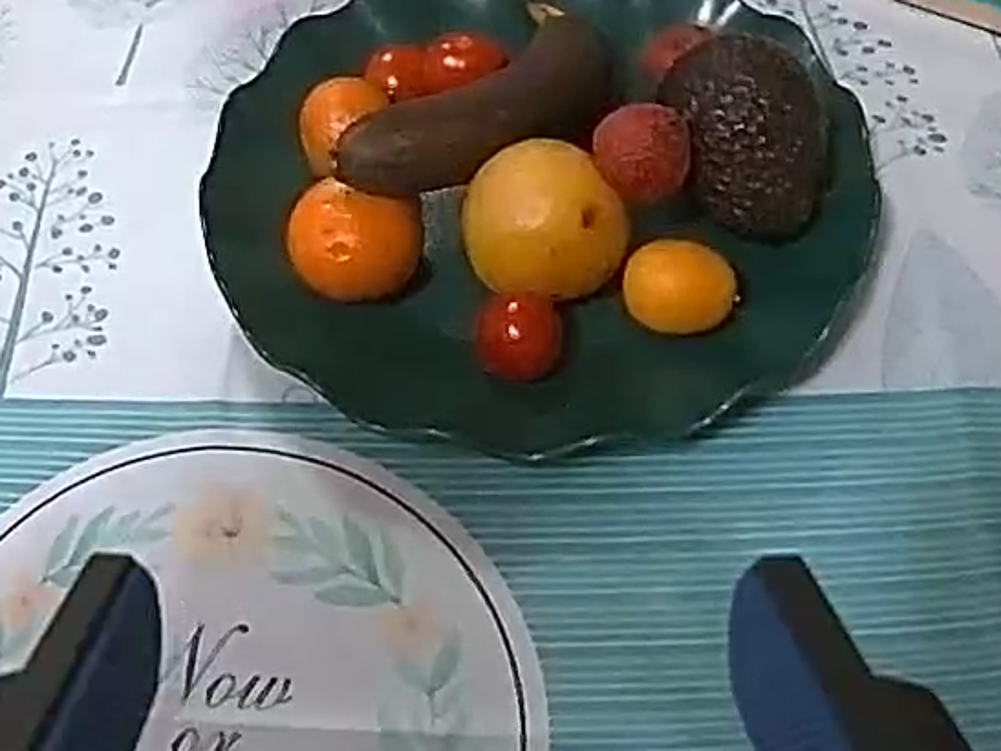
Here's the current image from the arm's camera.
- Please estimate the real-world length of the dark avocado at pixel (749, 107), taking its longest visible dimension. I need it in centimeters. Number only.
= 7.2
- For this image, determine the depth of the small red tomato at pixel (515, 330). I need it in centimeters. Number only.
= 34.4
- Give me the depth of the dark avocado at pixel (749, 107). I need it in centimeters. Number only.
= 35.1
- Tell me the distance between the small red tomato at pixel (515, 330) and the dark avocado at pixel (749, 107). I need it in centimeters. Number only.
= 10.6
